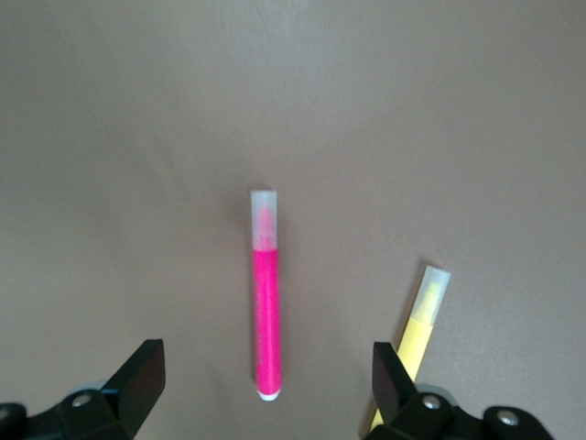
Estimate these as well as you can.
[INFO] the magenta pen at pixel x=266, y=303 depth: 0.214 meters
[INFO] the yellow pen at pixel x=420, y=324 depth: 0.219 meters
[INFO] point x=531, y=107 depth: 0.215 meters
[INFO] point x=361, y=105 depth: 0.213 meters
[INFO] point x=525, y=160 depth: 0.218 meters
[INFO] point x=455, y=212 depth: 0.221 meters
